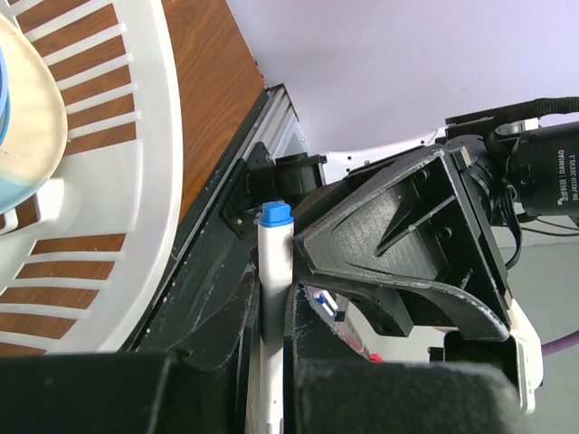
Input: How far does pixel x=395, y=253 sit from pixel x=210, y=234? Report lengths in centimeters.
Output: 40.9 centimeters
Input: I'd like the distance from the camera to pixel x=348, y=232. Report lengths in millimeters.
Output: 133 millimeters
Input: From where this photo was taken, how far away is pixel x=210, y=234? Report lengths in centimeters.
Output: 52.2 centimeters
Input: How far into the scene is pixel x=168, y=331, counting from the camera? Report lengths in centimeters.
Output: 43.1 centimeters
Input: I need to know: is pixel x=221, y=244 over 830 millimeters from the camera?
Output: no
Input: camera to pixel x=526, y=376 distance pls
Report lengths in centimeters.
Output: 19.2 centimeters
